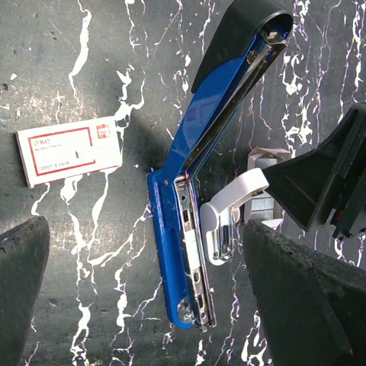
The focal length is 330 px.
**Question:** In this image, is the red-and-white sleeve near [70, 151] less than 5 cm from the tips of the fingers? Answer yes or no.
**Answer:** no

